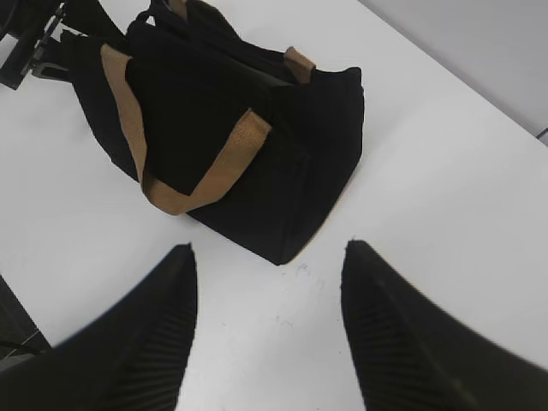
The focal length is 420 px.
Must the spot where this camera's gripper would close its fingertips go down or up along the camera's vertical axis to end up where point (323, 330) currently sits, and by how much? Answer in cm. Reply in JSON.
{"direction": "down", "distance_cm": 11.8}

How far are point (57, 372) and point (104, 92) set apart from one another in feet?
1.14

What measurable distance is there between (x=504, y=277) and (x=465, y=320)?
0.07 m

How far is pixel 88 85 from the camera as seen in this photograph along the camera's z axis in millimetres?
370

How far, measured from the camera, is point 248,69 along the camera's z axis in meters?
0.32

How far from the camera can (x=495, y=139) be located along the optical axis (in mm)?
507

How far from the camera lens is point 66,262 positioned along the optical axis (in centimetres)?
45.8

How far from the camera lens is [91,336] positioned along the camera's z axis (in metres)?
0.07

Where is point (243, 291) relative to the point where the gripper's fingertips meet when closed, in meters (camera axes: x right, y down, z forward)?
(-0.033, 0.082, 0.324)

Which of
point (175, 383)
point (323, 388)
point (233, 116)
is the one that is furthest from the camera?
point (323, 388)

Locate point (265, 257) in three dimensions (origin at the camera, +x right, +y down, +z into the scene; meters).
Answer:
(-0.012, 0.073, 0.451)

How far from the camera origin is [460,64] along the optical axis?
0.54m

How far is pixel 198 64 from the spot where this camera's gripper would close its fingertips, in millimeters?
241

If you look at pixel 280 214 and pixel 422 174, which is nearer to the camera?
pixel 280 214

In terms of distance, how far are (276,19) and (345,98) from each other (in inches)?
11.96

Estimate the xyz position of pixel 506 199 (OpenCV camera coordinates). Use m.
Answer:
(0.261, 0.011, 0.480)

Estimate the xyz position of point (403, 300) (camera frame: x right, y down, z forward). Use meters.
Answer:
(0.026, 0.023, 0.087)

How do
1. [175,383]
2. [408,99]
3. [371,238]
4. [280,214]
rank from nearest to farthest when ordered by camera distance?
[175,383], [280,214], [371,238], [408,99]

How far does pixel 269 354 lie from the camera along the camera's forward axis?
423 millimetres

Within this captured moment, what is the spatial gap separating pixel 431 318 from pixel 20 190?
0.52 metres

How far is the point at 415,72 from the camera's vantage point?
1.784ft

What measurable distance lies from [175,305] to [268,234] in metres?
0.30

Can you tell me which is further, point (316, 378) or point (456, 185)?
point (456, 185)

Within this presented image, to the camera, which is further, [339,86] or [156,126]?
[156,126]

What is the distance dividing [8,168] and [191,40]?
1.025 ft

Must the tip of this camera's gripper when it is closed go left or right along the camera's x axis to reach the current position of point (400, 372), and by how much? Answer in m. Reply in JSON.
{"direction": "right", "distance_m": 0.024}

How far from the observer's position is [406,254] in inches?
18.02
